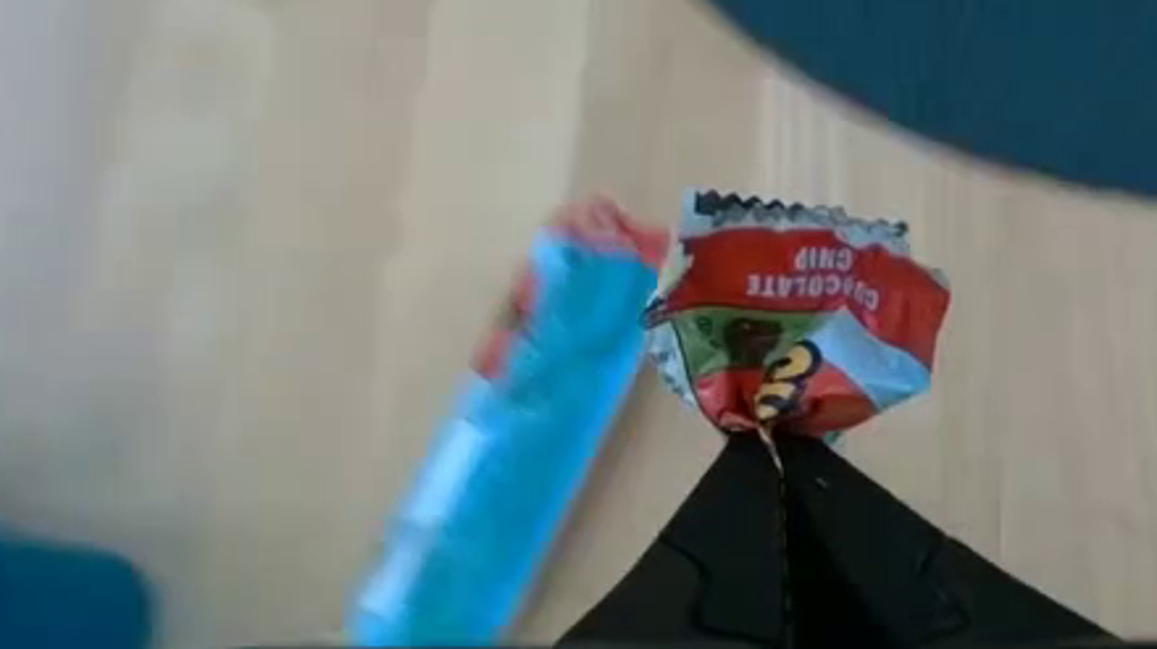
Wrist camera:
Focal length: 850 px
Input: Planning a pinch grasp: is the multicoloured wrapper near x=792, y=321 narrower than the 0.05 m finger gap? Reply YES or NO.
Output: YES
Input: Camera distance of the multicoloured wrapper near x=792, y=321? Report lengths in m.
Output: Roughly 0.099 m.
